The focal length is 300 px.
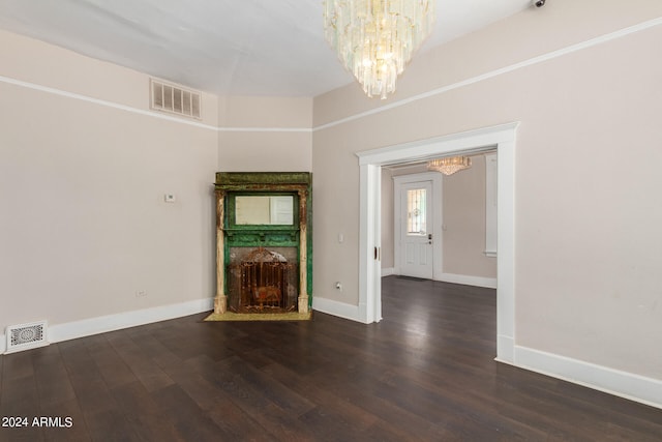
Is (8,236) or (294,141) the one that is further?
(294,141)

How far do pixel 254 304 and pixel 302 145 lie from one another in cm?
250

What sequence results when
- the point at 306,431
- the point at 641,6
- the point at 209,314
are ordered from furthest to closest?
the point at 209,314
the point at 641,6
the point at 306,431

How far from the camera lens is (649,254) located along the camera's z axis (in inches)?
89.0

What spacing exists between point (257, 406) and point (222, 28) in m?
3.42

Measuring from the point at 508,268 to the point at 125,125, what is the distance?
4.67 m

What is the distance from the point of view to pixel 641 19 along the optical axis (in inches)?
89.7

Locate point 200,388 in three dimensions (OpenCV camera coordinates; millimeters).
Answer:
(-1043, 1335, 2428)

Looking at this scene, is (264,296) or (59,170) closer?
(59,170)

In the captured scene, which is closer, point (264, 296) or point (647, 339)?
point (647, 339)

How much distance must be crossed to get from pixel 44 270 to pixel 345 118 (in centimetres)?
398

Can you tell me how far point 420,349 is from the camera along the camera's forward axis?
3.21 meters

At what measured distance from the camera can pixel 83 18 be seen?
9.51 feet

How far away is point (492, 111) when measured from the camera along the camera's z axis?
298 cm

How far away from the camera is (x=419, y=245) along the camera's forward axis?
24.6ft

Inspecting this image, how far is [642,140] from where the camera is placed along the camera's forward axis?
2277 mm

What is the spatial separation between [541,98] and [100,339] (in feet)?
16.9

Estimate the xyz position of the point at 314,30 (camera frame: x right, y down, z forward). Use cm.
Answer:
(-16, -195, 312)

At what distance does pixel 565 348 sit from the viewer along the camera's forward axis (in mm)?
2600

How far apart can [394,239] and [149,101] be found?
603 cm

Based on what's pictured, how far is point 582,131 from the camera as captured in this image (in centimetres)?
251

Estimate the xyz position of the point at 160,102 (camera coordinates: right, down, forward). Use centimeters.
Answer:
(-229, -159, 410)

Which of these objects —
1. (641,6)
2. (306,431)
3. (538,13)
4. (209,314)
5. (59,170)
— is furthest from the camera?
(209,314)
